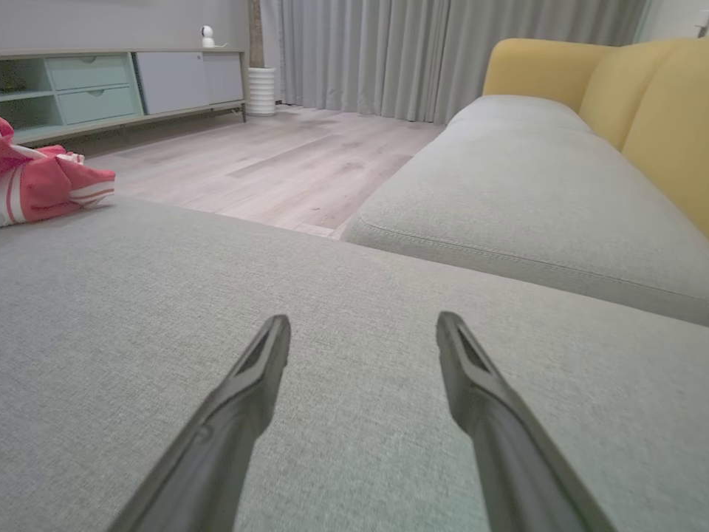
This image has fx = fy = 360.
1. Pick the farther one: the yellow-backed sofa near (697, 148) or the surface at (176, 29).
The surface at (176, 29).
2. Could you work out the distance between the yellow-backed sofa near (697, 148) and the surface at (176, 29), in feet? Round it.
10 ft.
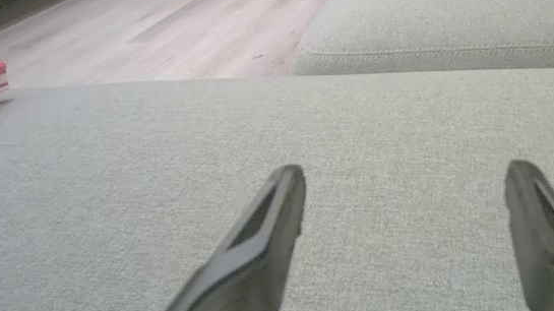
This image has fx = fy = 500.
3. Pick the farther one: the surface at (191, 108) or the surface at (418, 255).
The surface at (191, 108).
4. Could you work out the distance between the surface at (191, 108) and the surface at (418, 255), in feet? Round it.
1 ft.
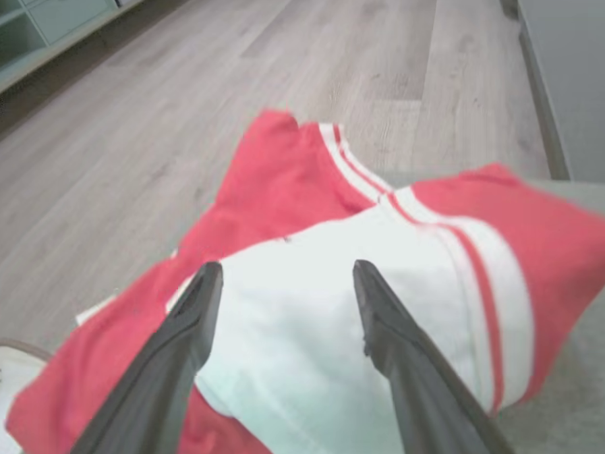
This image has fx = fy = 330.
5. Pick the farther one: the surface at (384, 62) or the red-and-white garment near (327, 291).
The surface at (384, 62).
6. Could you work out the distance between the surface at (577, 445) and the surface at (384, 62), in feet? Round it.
4 ft.
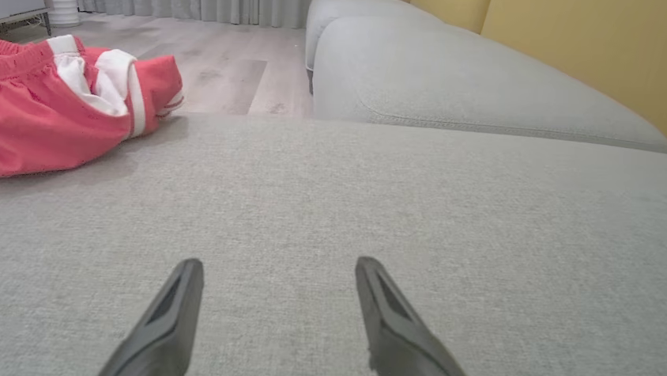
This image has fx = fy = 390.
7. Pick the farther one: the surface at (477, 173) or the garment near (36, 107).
The surface at (477, 173).
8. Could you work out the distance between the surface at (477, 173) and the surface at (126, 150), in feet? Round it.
1 ft.
